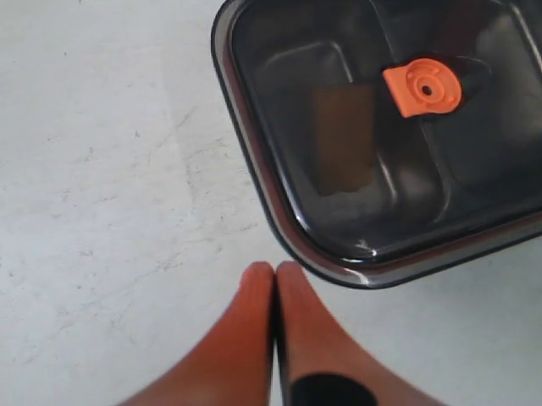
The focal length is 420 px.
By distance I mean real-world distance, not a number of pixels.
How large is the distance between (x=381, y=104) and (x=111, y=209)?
0.177m

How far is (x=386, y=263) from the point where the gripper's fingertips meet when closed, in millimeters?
90

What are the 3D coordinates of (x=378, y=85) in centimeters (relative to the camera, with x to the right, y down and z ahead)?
(6.8, -6.2, 26.2)

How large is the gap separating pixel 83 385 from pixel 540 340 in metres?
0.270

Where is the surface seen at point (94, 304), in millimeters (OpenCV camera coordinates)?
(-100, 69, 241)

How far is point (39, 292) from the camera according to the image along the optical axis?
0.240 m

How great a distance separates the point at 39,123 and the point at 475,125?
27.0cm

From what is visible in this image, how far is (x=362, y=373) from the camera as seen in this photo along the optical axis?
0.067 metres

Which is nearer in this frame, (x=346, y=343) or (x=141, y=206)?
(x=346, y=343)

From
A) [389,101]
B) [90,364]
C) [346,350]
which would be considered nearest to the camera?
[346,350]

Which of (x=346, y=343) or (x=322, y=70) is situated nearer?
(x=346, y=343)

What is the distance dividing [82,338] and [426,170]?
225 mm

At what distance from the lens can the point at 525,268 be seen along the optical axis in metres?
0.261

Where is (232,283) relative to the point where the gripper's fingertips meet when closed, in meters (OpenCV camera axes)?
(-0.024, 0.028, 0.129)

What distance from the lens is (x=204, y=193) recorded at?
0.253 m

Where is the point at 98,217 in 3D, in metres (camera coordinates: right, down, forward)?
(-0.101, 0.020, 0.247)

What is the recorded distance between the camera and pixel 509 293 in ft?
0.847

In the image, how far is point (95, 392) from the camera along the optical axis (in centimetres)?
23.6

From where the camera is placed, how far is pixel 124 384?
237 mm

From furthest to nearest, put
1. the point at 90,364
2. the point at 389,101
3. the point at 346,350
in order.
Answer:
the point at 389,101, the point at 90,364, the point at 346,350

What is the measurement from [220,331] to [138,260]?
0.588ft

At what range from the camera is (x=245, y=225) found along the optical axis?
0.252 meters

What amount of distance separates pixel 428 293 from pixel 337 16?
0.174 meters

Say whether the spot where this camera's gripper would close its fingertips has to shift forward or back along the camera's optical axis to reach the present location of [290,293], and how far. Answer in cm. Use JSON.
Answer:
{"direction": "back", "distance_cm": 2.4}

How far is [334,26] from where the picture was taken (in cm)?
25.2

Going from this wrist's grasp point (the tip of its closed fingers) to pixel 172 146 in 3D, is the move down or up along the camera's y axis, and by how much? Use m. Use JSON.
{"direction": "up", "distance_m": 0.055}
